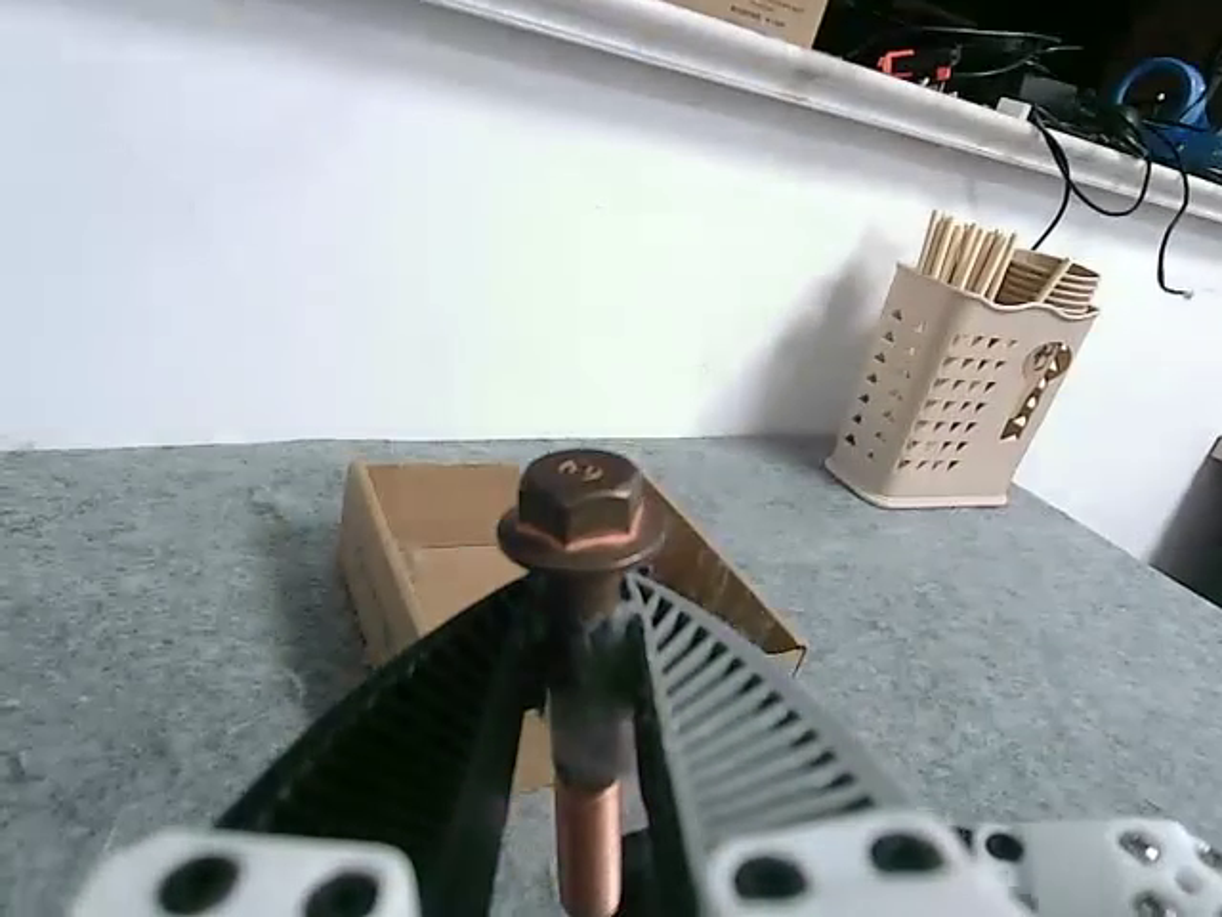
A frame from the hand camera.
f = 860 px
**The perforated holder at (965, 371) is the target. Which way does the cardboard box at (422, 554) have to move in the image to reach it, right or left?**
Right.

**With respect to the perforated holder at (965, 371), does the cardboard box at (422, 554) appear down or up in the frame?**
Down.

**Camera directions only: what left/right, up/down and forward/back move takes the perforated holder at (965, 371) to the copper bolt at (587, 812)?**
Left by 23.9 cm, down by 10.8 cm, back by 44.9 cm.

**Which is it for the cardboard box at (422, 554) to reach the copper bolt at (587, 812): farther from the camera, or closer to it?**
Closer.

